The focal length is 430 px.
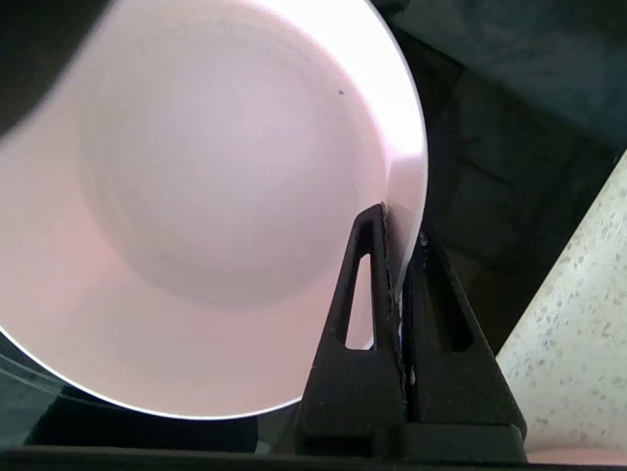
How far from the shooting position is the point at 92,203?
0.173 m

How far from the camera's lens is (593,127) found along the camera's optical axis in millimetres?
150

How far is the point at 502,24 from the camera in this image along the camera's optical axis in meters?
0.143

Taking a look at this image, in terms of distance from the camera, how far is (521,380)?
18.0cm

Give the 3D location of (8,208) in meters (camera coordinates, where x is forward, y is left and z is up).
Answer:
(0.159, 0.108, 0.010)

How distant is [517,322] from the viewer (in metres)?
0.173

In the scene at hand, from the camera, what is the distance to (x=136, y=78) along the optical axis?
0.519 feet

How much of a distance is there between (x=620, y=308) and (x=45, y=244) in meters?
0.233

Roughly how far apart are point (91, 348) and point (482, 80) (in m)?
0.172

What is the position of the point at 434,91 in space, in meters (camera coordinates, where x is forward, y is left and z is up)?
(0.148, -0.043, 0.051)

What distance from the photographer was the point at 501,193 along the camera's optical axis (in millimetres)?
159

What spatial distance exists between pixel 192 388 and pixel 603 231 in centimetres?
17.1

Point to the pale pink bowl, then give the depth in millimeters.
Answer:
(176, 197), 171 millimeters

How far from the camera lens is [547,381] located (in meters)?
0.181

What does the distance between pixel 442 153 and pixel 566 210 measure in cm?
5.7
